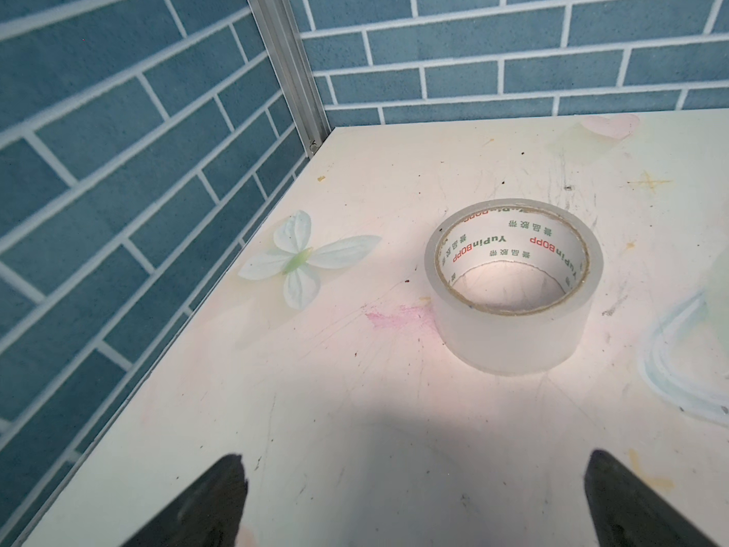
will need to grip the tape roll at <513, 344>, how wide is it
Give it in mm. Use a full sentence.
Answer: The width across the tape roll at <513, 344> works out to 87 mm.
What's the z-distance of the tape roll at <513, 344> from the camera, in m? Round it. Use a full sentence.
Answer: Looking through the camera, the tape roll at <513, 344> is about 0.17 m away.
